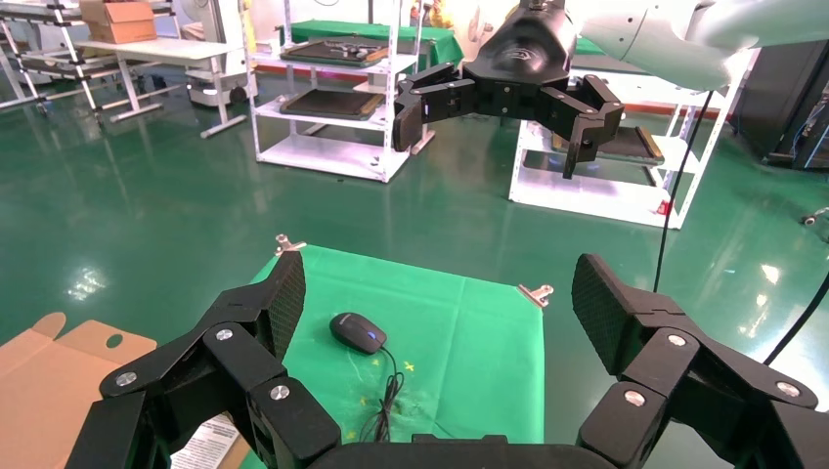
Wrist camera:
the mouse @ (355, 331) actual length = 0.3 ft
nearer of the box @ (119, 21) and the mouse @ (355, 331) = The mouse
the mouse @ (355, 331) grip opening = 0.2 ft
